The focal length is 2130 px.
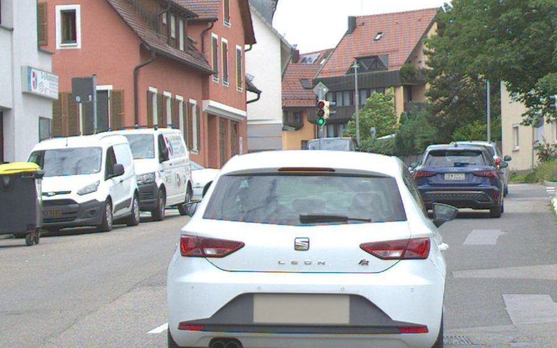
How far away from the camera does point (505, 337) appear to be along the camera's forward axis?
54.4ft

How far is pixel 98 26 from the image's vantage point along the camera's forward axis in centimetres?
6465

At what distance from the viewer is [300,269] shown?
40.7 feet

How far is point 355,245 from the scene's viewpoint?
40.7ft

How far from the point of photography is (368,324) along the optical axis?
1235cm

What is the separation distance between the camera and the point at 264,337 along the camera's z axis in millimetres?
12340

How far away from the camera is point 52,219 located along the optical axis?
112 feet

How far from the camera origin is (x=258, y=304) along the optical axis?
12406mm

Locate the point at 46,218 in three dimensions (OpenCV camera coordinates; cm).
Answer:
(-370, 70, 3411)

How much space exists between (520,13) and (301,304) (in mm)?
66710

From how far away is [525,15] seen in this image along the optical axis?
7819 cm

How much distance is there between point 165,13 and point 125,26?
123 inches

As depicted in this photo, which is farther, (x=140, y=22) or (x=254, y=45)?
(x=254, y=45)

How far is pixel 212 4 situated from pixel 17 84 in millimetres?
26805

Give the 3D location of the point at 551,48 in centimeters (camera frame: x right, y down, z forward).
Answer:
(1000, -456, 7765)

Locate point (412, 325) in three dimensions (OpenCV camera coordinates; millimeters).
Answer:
(781, 878, 12374)

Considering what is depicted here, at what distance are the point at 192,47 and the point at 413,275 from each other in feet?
181

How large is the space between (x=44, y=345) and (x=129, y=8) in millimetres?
48872

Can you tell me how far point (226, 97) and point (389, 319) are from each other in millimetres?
61599
